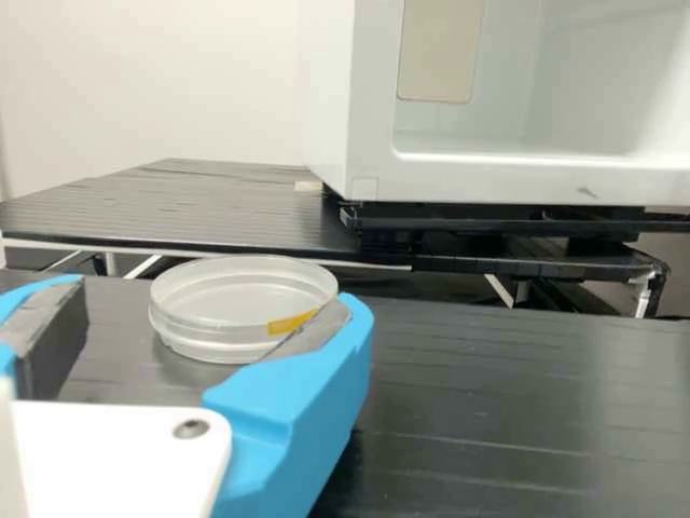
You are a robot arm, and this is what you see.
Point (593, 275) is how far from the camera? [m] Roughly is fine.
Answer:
About 0.38m.
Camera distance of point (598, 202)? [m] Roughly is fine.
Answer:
It's about 0.39m away.
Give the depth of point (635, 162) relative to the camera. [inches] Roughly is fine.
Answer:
16in.
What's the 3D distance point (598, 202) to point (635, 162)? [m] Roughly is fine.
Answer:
Close to 0.05m.
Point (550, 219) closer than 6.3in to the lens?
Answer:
no
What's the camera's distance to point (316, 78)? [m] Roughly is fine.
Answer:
Point (316, 78) sits about 0.47m away.
